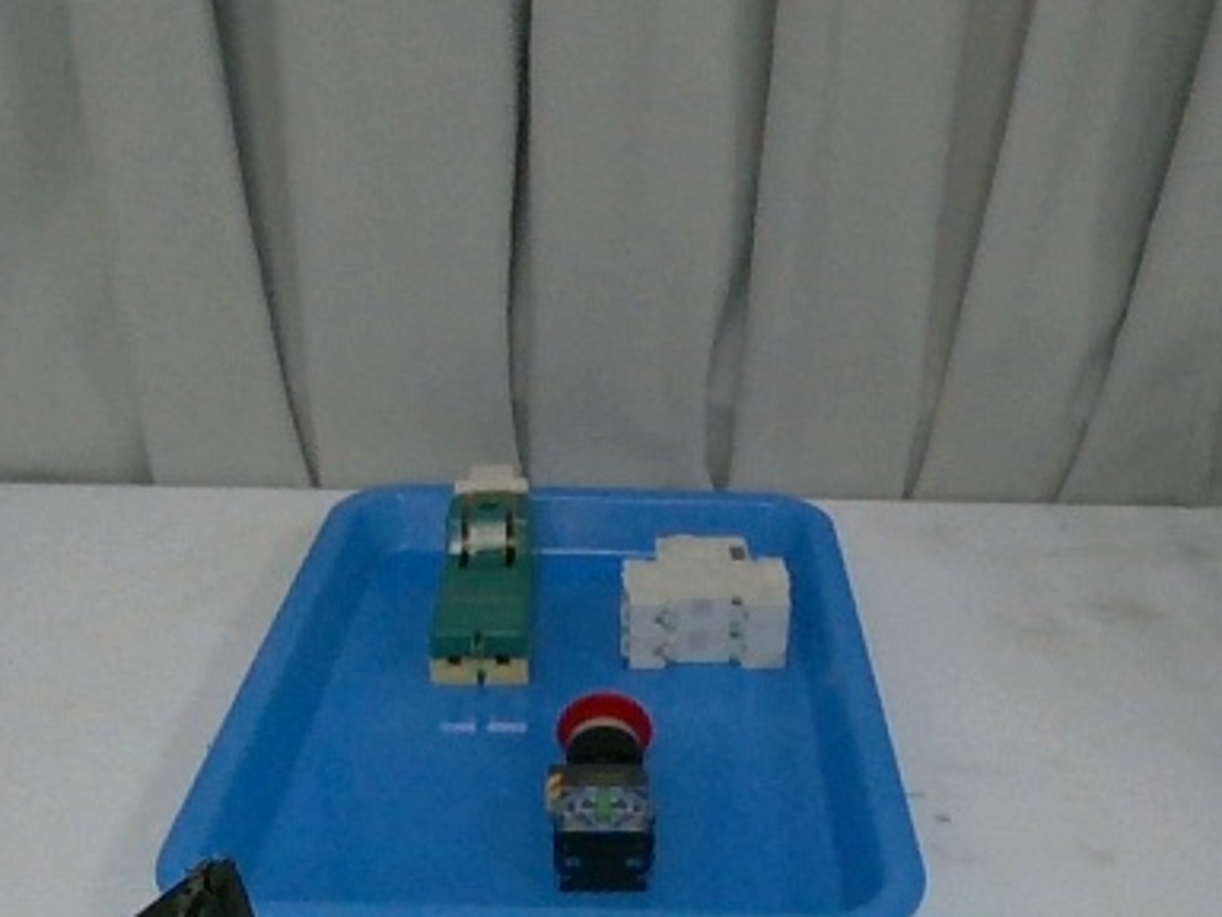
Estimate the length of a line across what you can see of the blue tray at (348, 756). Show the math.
True span ≈ 26.1 cm
Edge pixels: (235, 710), (887, 730)
Span in the image = √((887 - 235)² + (730 - 710)²) = 652 px
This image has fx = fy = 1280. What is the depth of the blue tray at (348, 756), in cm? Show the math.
Depth = focal length · true span / span in the image = 1280 · 26.1 / 652 = 51.2 cm
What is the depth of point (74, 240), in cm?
67.3
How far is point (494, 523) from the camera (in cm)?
63.7
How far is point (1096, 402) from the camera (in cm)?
71.2
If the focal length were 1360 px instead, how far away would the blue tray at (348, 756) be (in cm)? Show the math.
Depth = focal length · true span / span in the image = 1360 · 26.1 / 652 = 54.4 cm
